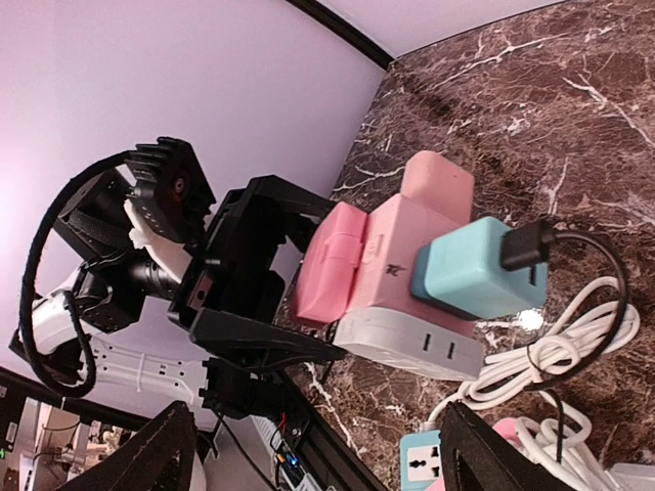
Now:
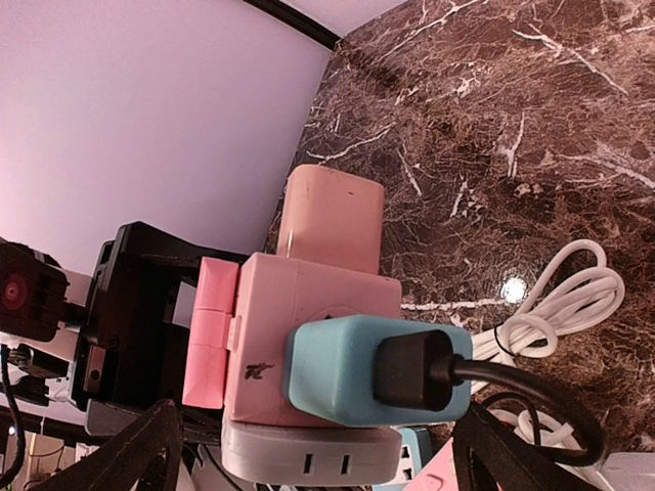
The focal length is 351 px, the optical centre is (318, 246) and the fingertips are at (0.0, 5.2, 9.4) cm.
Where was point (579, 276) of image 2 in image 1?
[603, 308]
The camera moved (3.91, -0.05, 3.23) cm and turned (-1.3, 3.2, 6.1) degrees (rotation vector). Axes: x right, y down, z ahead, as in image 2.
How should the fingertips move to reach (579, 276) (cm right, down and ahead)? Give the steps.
Same point in image 1: (603, 308)
Lens distortion: too large to triangulate
Depth by eye ≈ 18.2 cm
Right of the camera ≈ 16.8 cm
Down from the camera ≈ 1.9 cm
From the fingertips = (right, down, depth) - fingertips = (16.8, 1.9, 18.2) - (0.0, 5.2, 9.4) = (16.8, -3.3, 8.8) cm
Between the fingers? no
